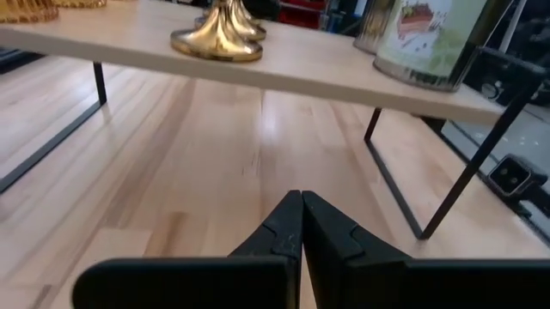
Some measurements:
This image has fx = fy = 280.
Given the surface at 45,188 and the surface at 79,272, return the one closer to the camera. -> surface at 79,272
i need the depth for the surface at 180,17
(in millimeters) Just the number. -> 265
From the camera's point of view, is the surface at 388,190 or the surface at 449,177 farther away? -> surface at 449,177
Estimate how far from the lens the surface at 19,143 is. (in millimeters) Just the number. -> 293
